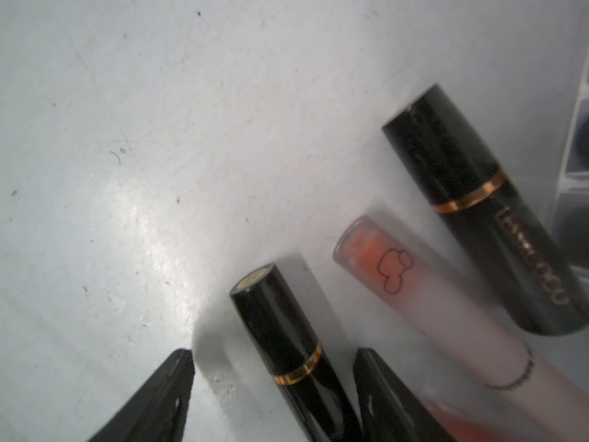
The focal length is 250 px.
Operator: Estimate the camera's range to point x=203, y=179. In cm, please. Roughly is fine. Just the number.
Robot: 9
Operator: the camera and point x=27, y=232 less than 20 centimeters apart?
Robot: yes
Operator: What's the depth of point x=433, y=388 in this frame? In cm, please. Roughly is fine. Just the number.
Robot: 10
Operator: how much behind point x=511, y=299 is point x=274, y=415
In cm, please. Roughly is fine. Just the number.
Robot: 2
Operator: Quick check: how far is point x=203, y=179 from point x=511, y=299? In cm, please. Roughly is fine. Just the number.
Robot: 11
Operator: At what distance from the camera does point x=28, y=372 appear? In cm, please. Roughly is fine. Just the number.
Robot: 10
Operator: Is the camera more than 20 centimeters away from point x=423, y=66?
Robot: no
Operator: Kindly provide the distance between point x=27, y=232 and point x=28, y=372. In cm, please. Roughly is fine. Just the number.
Robot: 6
